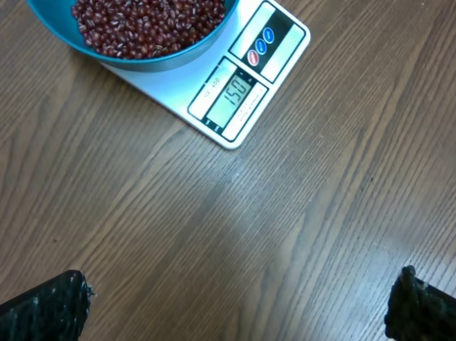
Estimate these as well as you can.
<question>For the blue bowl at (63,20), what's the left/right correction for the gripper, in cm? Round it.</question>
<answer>left by 15 centimetres</answer>
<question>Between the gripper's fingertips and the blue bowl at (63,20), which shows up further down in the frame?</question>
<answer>the gripper's fingertips</answer>
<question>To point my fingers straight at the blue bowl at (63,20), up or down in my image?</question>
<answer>up</answer>
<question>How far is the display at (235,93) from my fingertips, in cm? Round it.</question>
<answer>25 centimetres</answer>
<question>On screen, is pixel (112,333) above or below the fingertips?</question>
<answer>below</answer>
